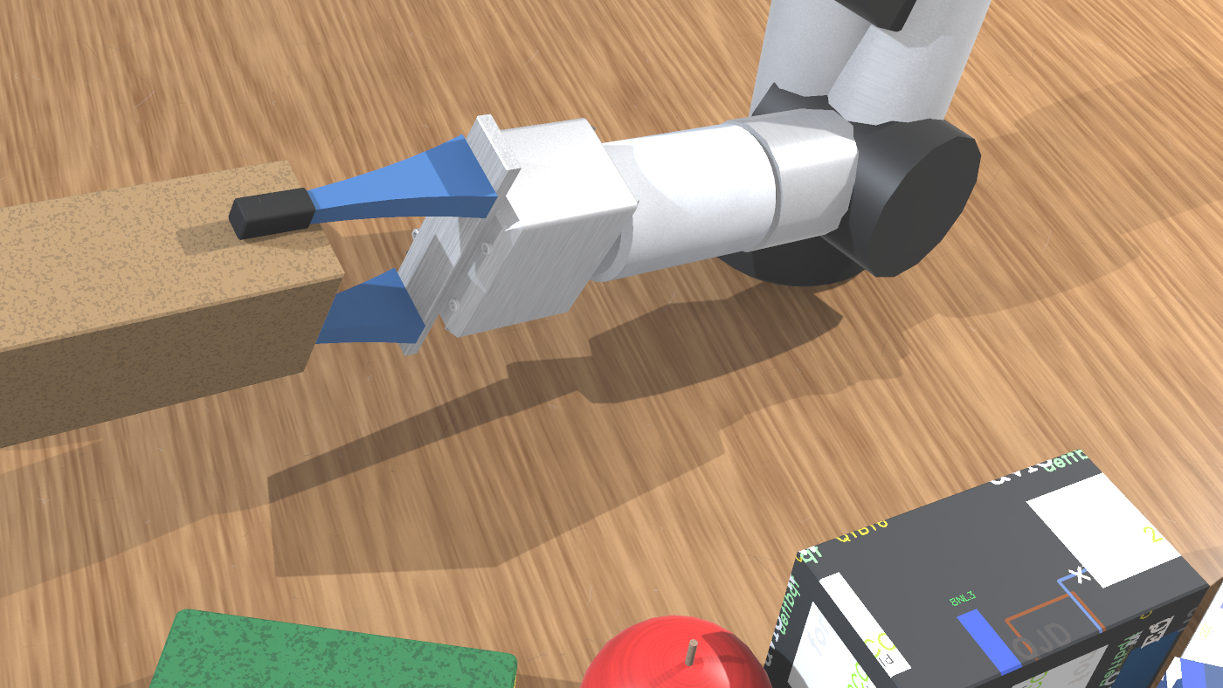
Question: For the spot at pixel x=869, y=181 and the spot at pixel x=539, y=659, whose distance to the camera is larger?
Answer: the spot at pixel x=869, y=181

Question: For the spot at pixel x=974, y=30 and the spot at pixel x=1060, y=533, whose distance to the camera is larger?
Answer: the spot at pixel x=974, y=30

Question: For the spot at pixel x=933, y=296 and the spot at pixel x=538, y=267, whose distance to the camera is larger?
Answer: the spot at pixel x=933, y=296

Question: depth from camera for the spot at pixel x=549, y=323
Round it.
Answer: approximately 26 inches

Question: Please compute the straight-line distance between the spot at pixel x=538, y=267 and the spot at pixel x=539, y=659. Round it.
Answer: approximately 5 inches

Question: distance from the spot at pixel x=869, y=181 to the spot at pixel x=549, y=323? Round it.
Answer: approximately 6 inches

